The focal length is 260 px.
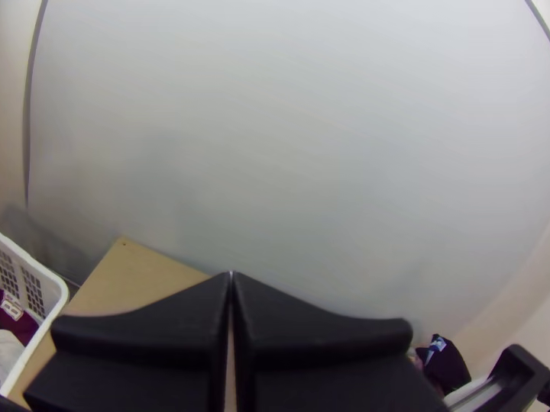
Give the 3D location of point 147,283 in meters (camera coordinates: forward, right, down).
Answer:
(0.556, -0.300, 0.187)

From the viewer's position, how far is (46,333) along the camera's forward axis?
0.320 metres

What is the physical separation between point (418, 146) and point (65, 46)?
2.805 feet

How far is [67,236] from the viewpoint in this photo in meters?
0.629

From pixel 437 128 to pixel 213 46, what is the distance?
51.2 cm

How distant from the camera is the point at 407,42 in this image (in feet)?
1.377

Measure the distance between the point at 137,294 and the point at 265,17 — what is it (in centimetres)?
64.8

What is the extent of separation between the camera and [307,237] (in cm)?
64.3

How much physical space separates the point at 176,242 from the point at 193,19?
53.0cm

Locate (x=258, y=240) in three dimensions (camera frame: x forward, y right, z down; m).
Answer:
(0.644, -0.040, 0.085)

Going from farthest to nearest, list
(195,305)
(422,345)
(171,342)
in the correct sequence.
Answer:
1. (422,345)
2. (195,305)
3. (171,342)

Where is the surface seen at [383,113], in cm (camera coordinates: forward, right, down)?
(49.8, 23.3, -19.1)

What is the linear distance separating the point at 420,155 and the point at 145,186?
2.133ft

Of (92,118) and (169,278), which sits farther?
(169,278)

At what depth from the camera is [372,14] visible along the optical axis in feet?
1.304

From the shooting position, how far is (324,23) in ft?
1.354

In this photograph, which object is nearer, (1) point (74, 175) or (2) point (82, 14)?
(2) point (82, 14)

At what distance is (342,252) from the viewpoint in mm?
669

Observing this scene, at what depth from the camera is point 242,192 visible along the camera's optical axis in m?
0.581

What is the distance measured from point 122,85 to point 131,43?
0.096 m

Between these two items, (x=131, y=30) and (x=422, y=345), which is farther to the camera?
(x=422, y=345)

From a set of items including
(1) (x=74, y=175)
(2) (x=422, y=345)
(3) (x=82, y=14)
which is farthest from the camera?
(2) (x=422, y=345)

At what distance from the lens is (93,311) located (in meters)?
0.422
